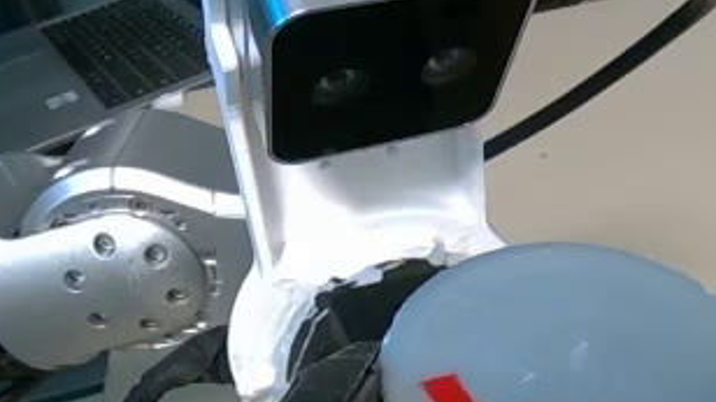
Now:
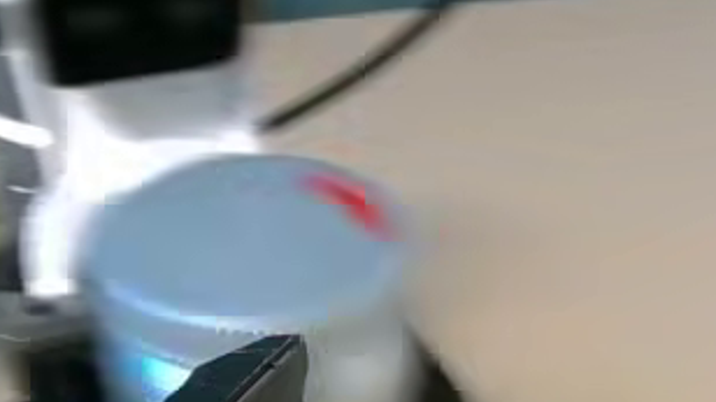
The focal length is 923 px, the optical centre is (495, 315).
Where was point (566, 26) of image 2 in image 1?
out of view
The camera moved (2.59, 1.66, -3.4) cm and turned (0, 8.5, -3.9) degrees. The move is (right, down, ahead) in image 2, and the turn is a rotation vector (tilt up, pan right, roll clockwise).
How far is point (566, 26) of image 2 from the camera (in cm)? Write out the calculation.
Match in image 1: out of view, so can't triangulate
Depth ≈ 72.7 cm
